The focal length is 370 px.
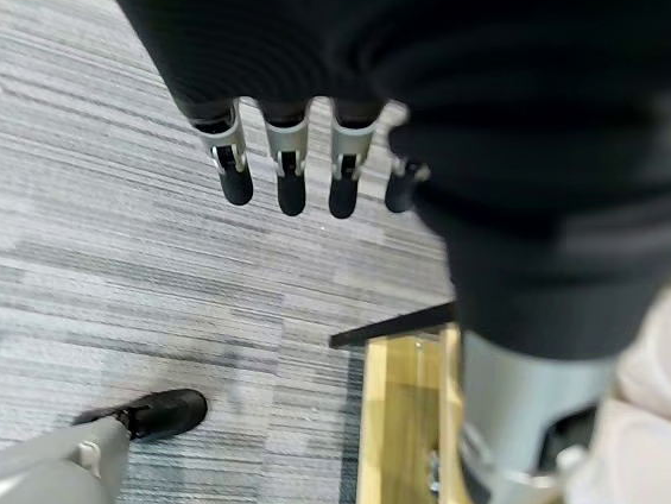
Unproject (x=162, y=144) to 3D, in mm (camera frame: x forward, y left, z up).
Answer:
(677, 305, 188)

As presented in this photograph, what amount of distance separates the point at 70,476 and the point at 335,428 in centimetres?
46.9

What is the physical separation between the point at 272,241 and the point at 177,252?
162 millimetres

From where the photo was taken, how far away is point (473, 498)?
0.099 metres

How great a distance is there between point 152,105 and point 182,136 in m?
0.075

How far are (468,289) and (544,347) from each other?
0.015 m

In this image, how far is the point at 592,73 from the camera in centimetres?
4.0

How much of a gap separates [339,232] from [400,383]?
316mm

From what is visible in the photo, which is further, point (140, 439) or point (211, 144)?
point (140, 439)

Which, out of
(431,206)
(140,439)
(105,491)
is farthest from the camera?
(140,439)

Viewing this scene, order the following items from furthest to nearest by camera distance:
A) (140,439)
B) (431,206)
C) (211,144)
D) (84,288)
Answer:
(84,288)
(140,439)
(211,144)
(431,206)

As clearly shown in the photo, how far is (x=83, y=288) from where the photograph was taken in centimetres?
57.0

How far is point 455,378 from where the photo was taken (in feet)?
1.341

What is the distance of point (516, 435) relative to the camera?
0.255 feet

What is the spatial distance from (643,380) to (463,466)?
0.817ft

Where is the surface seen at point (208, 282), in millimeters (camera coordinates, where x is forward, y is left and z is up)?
(632, 214, -53)

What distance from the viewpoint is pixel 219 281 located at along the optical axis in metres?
0.639

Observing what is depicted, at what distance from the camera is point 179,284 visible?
0.616 meters

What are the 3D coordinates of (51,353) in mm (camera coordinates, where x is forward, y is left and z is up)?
(534, 403, -146)

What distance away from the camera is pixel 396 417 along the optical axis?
563 millimetres

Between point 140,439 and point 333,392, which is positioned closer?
point 140,439

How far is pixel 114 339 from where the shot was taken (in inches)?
22.21

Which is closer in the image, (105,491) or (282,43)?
(282,43)
